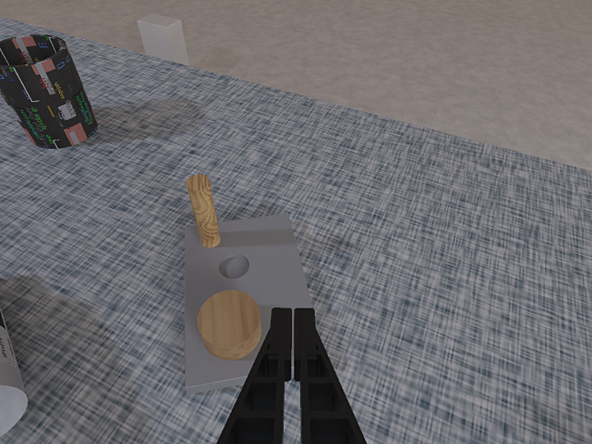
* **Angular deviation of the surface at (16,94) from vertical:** 1 degree
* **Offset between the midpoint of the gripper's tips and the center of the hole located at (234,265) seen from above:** 9 centimetres
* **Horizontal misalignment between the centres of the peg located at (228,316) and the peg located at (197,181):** 8 centimetres
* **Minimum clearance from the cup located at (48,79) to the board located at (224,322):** 17 centimetres
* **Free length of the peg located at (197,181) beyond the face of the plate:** 6 centimetres
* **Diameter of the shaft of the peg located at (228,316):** 4 centimetres
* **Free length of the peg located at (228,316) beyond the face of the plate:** 2 centimetres
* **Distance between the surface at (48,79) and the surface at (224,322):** 27 centimetres
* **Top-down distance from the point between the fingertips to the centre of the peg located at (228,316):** 5 centimetres
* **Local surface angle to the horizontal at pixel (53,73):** 90 degrees
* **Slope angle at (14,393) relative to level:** 90 degrees
